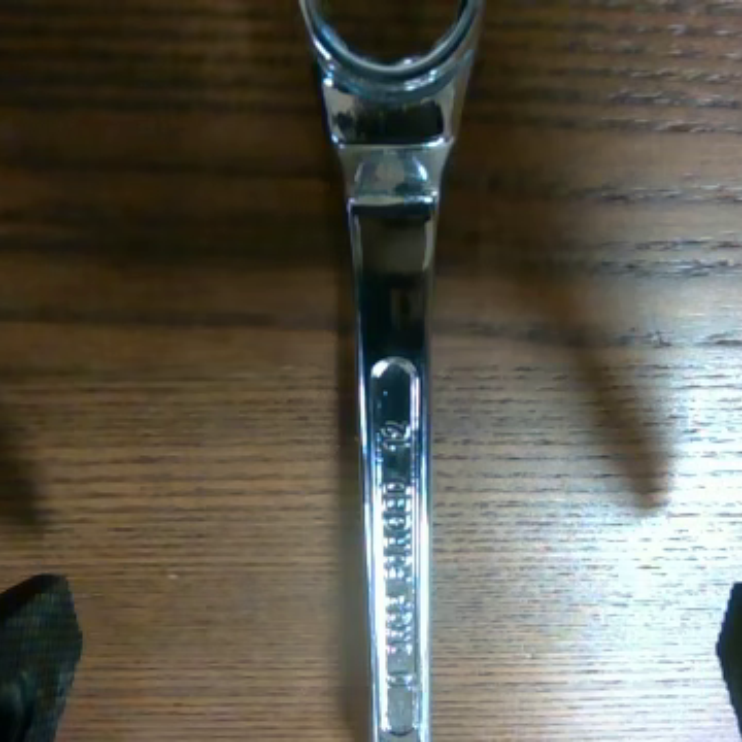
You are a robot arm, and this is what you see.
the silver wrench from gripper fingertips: 6.8 cm.
